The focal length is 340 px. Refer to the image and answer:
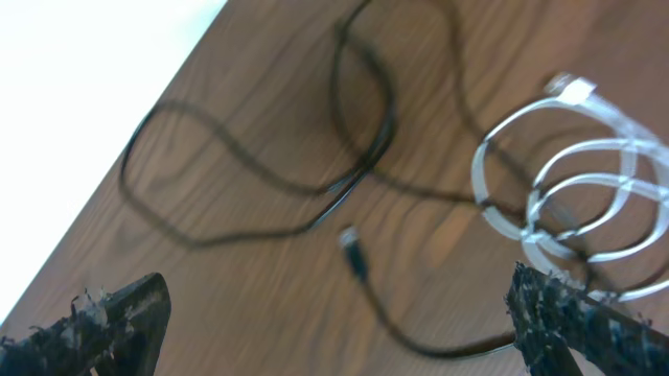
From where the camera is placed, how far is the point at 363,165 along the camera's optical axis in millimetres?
301

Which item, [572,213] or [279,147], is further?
[279,147]

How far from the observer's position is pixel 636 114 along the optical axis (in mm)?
242

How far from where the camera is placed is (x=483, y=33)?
0.949ft

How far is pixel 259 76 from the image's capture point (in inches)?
14.08

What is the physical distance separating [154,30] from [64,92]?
10.4 centimetres

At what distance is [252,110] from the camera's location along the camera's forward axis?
0.352 meters

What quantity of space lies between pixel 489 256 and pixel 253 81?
28.0cm

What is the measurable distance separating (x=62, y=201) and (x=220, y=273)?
208 millimetres

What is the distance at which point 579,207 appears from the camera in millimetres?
242

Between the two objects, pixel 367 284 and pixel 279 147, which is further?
pixel 279 147

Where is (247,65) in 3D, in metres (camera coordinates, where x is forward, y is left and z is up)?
(0.366, 0.091, 0.131)

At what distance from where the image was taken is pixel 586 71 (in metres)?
0.258

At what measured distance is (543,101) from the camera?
0.866 feet

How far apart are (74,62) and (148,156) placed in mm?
115

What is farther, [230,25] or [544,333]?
[230,25]

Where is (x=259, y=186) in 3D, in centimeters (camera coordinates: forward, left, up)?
(33.1, 7.0, 0.0)

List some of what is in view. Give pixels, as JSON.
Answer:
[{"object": "black cable", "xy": [360, 157]}, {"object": "coiled white cable", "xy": [570, 179]}]
